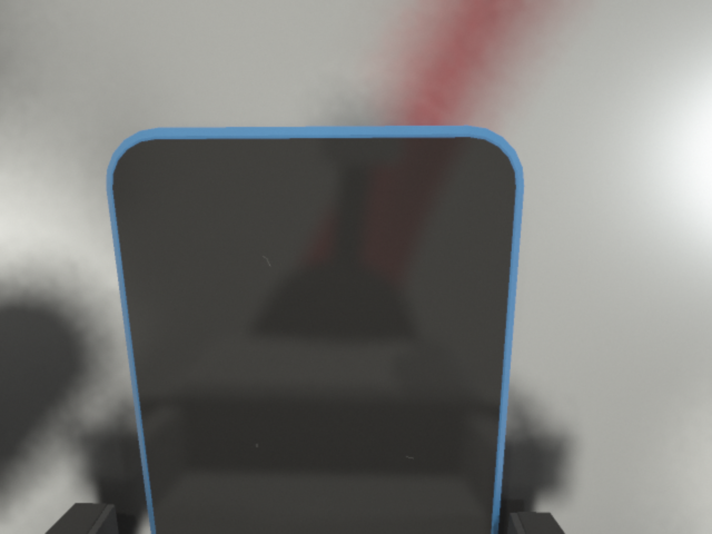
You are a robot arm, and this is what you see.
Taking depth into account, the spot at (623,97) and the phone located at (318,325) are 7cm apart.
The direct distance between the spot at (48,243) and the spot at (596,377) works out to 12cm.
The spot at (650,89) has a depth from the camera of 9cm.
